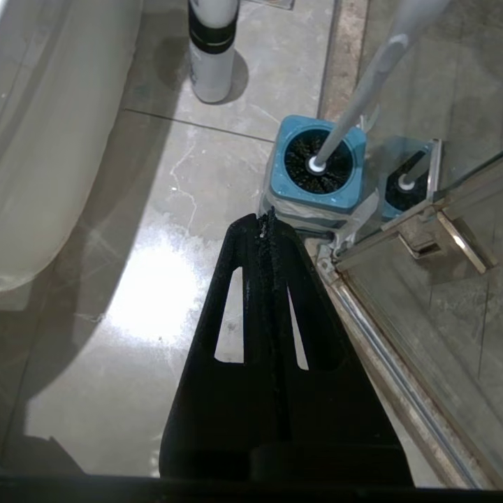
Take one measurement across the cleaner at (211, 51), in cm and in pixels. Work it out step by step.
Real span ≈ 6.0 cm
Edges: (189, 51), (235, 51)
Span in pixels = 235 - 189 = 46 px
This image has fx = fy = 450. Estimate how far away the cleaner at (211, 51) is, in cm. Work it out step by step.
Distance = focal length × real span / span in pixels = 450 × 6.0 / 46 = 58.7 cm
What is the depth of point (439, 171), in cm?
34.0
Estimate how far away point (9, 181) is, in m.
0.411
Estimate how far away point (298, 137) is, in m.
0.531
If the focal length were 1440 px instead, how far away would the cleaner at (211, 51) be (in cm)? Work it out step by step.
Distance = focal length × real span / span in pixels = 1440 × 6.0 / 46 = 187.8 cm
